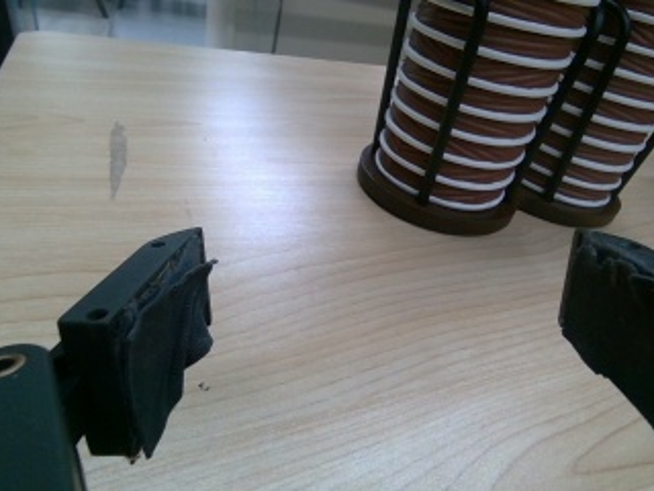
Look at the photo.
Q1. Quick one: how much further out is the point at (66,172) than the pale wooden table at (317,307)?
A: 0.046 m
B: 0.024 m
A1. A

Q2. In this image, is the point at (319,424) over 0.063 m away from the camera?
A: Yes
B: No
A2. A

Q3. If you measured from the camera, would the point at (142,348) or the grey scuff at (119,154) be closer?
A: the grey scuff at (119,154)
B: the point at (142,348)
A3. B

